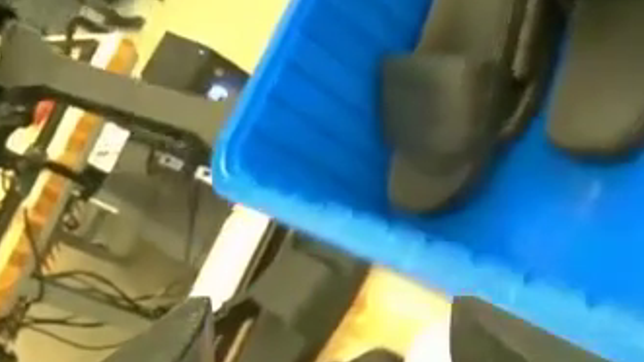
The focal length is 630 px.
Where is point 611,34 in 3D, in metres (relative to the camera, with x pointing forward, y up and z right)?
(0.505, 0.112, 0.222)

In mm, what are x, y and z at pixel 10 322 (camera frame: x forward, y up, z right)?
(1751, -405, -898)

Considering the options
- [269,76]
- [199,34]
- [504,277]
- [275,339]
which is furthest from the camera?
[199,34]

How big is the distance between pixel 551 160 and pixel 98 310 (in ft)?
5.186

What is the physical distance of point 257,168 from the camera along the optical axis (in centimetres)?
52.7

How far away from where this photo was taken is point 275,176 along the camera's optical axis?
0.539m

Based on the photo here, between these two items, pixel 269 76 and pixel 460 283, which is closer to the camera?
pixel 460 283

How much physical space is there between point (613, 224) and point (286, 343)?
32.2cm

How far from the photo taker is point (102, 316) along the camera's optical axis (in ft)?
5.982

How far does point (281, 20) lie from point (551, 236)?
0.285 metres

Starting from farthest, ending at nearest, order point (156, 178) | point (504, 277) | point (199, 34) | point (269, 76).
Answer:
point (199, 34), point (156, 178), point (269, 76), point (504, 277)

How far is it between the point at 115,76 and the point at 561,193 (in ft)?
1.404

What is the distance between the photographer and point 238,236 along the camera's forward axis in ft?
2.619

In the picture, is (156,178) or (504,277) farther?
(156,178)

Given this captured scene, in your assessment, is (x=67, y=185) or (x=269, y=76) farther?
(x=67, y=185)

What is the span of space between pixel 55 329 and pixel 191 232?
0.566 metres

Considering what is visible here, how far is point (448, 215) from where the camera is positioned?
58.9 centimetres

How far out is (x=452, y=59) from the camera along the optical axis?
518 millimetres

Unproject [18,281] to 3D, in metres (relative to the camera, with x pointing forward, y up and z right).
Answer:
(1.728, -0.283, -0.860)

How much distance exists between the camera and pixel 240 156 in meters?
0.517

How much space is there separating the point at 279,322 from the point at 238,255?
15.4 cm

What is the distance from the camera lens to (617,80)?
0.491m

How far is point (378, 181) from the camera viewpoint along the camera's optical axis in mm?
613
